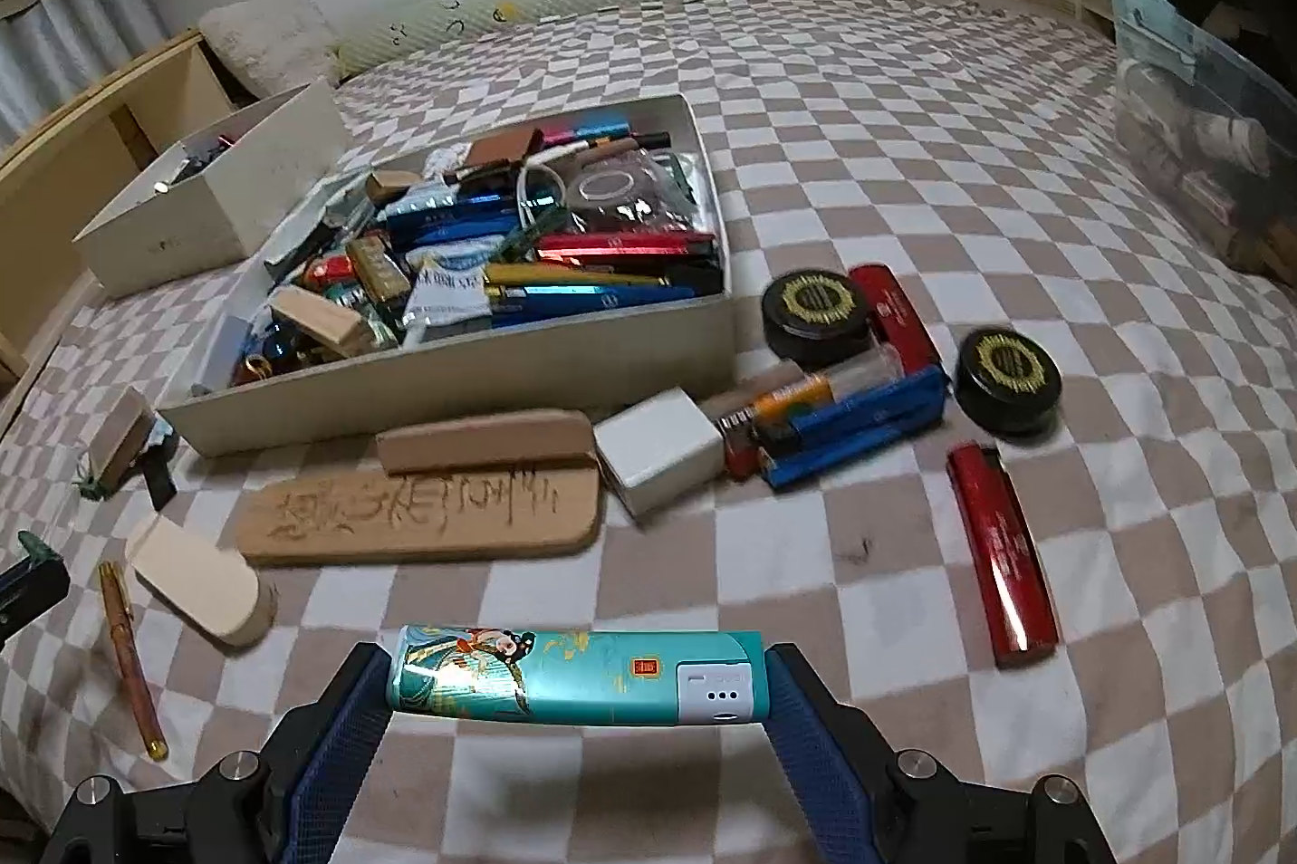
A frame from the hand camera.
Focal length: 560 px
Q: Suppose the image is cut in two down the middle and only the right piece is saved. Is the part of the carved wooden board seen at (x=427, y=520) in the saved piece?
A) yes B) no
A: B) no
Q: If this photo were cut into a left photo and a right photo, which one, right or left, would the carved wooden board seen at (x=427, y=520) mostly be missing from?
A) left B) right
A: B) right
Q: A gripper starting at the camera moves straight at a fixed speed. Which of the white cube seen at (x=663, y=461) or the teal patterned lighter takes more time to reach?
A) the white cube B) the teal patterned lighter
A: A) the white cube
